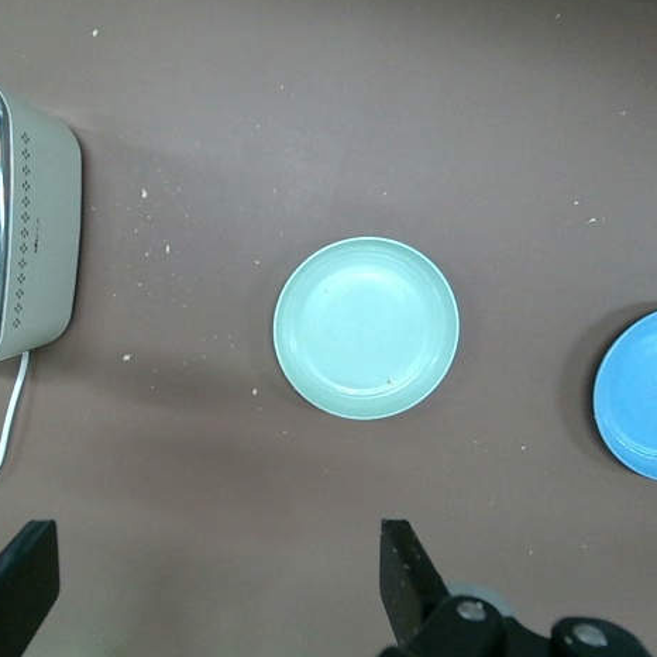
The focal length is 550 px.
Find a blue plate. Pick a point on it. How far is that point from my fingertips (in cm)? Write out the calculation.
Where the fingertips would meet: at (221, 531), depth: about 16.4 cm
Blue plate: at (647, 399), depth: about 59.4 cm
Forward = object depth - fingertip depth = 59.4 - 16.4 = 43.0 cm
Right of the fingertips: about 44.0 cm
Down from the fingertips: about 2.0 cm
Total distance = sqrt(forward^2 + right^2 + down^2) = sqrt(43.0^2 + 44.0^2 + 2.0^2) = 61.6 cm
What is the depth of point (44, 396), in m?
0.634
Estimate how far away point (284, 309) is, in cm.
59.3
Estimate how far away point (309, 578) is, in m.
0.649
